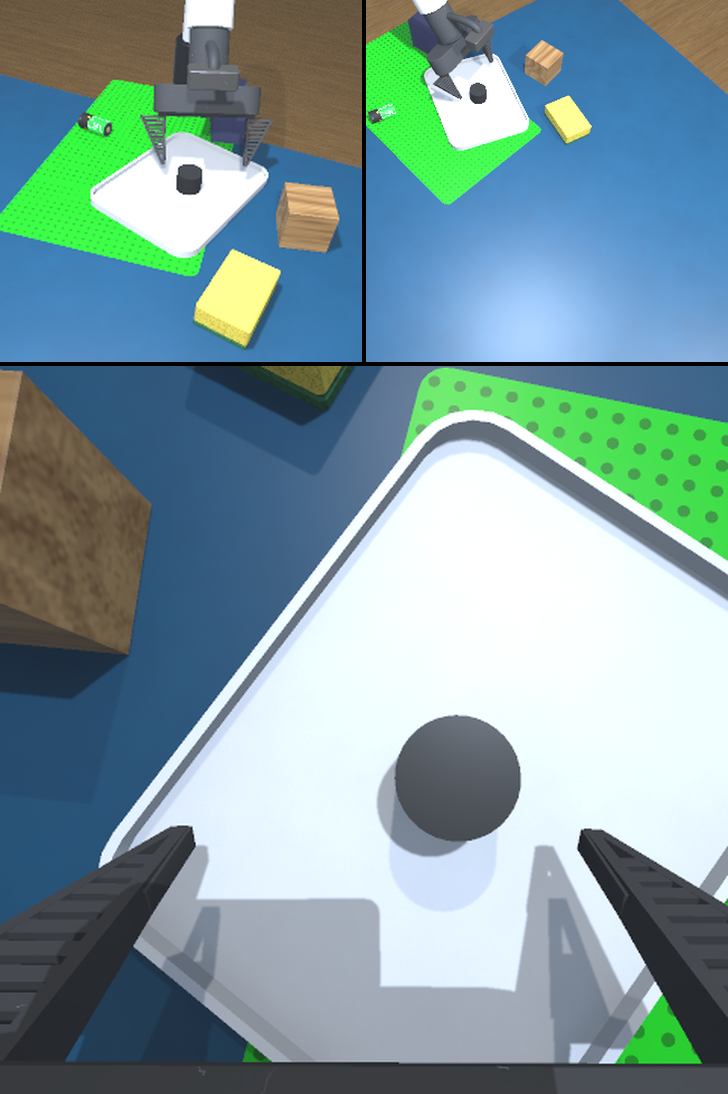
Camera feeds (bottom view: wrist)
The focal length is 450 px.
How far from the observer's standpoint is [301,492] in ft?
0.562

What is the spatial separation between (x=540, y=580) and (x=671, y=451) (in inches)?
2.78

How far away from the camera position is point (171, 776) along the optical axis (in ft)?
0.512

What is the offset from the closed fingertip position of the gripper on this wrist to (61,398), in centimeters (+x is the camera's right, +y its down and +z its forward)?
(-12.6, -16.2, 5.8)

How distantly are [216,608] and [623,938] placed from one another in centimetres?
18.4

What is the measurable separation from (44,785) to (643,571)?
0.230 m

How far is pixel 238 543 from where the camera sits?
172 millimetres

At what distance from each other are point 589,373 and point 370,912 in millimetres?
215

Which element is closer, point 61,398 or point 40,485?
point 40,485

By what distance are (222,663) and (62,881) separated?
0.097 metres

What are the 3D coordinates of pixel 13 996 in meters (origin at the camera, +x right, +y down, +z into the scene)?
(-0.058, 0.044, 0.078)

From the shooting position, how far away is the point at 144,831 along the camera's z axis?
16.2 cm

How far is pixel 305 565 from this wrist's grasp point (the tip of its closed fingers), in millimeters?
105

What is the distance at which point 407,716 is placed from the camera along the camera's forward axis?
0.157m

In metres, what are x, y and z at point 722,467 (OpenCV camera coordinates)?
(0.132, -0.097, 0.156)

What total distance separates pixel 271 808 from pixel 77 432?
0.422ft

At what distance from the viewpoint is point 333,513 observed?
16.9 centimetres

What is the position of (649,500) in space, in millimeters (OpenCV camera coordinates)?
(105, -84, 158)

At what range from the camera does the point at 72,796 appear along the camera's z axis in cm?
17.0

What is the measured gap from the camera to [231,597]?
170 millimetres

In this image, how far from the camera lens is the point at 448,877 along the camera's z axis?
15.1 centimetres
